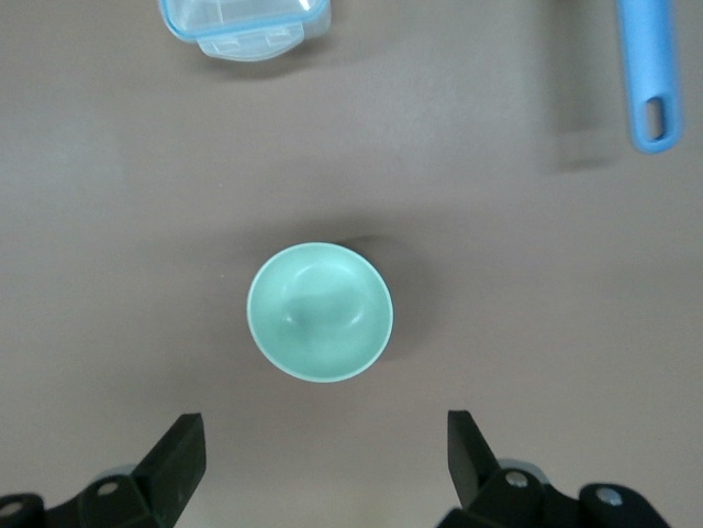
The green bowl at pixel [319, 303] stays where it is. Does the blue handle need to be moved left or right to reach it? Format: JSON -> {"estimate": "left"}
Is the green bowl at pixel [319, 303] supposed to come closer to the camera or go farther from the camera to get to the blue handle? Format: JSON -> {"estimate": "closer"}
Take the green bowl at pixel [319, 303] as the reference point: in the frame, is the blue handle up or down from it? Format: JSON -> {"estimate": "up"}
